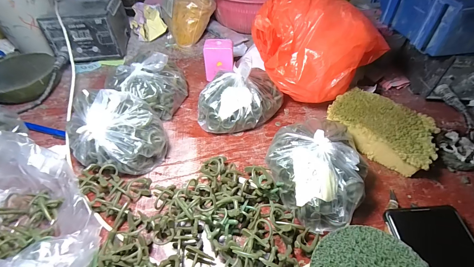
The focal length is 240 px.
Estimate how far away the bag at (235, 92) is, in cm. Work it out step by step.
Edges: (199, 97), (283, 97)
True size ~ 13.1 cm
Size in the image = 283 - 199 = 84 px
Depth = focal length * true size / size in the image = 240 * 13.1 / 84 = 37.4 cm
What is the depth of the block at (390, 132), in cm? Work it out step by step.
Edges: (330, 104), (438, 157)
True size ~ 17.5 cm
Size in the image = sqrt((438 - 330)**2 + (157 - 104)**2) = 120 px
Depth = focal length * true size / size in the image = 240 * 17.5 / 120 = 35.0 cm
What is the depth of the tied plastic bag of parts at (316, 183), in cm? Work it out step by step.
Edges: (316, 118), (316, 233)
True size ~ 14.0 cm
Size in the image = 233 - 118 = 115 px
Depth = focal length * true size / size in the image = 240 * 14.0 / 115 = 29.2 cm
